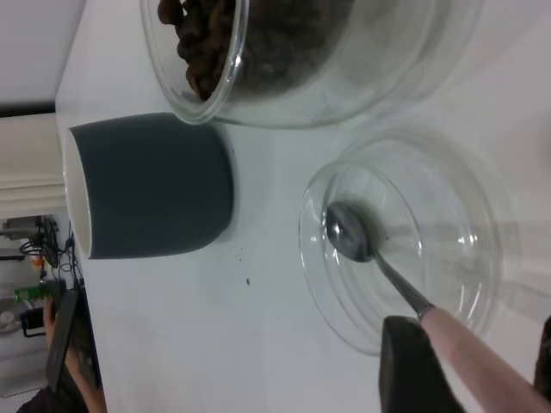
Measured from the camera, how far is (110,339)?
31.01 inches

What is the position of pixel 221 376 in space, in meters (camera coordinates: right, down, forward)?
(-0.038, 0.127, 0.406)

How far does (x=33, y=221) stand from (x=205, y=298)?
1.949 m

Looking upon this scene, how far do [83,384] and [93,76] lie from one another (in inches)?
49.39

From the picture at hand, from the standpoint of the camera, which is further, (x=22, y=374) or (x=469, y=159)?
(x=22, y=374)

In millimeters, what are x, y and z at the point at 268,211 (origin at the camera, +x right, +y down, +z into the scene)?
(-2, 0, 300)

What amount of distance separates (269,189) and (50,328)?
5.642 feet

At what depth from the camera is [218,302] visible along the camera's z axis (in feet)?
1.278

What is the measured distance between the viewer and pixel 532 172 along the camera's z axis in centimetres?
15.5

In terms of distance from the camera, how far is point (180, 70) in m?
0.194

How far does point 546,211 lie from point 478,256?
3.0 centimetres

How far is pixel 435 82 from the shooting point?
181mm

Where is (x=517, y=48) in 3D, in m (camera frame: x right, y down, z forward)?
(0.071, -0.047, 0.153)

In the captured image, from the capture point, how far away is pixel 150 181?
0.304 m

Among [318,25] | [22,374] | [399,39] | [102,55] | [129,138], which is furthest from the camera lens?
[22,374]

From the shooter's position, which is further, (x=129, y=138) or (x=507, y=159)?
(x=129, y=138)

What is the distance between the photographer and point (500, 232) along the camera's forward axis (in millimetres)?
168

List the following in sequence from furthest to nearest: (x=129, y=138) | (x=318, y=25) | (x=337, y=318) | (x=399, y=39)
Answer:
(x=129, y=138), (x=337, y=318), (x=399, y=39), (x=318, y=25)

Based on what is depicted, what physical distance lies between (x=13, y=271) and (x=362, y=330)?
288.6cm

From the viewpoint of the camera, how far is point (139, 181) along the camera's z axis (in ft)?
0.987

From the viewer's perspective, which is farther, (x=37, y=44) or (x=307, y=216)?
(x=37, y=44)

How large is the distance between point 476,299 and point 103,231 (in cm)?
20.3

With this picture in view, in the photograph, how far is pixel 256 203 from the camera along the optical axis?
1.022ft
